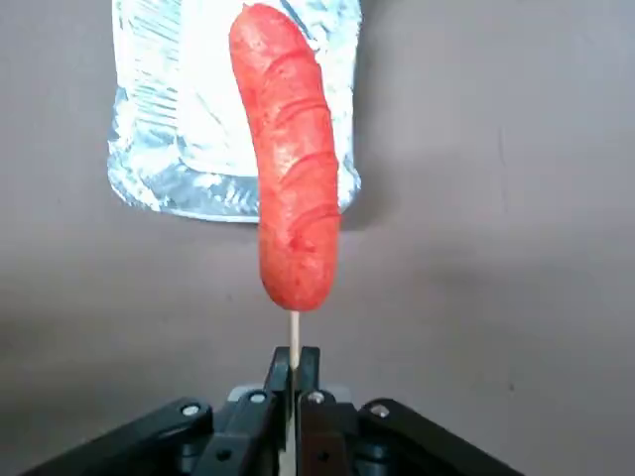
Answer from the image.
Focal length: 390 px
Between the thin stick seen at (296, 332) and the sausage seen at (287, 158), the more distant from the lens is the thin stick.
Pixel (616, 35) has a depth from the camera of 10 in.
Pixel (144, 158) has a depth from the camera of 10 in.
The distance from the camera to pixel (281, 358) comes out to 5 in.
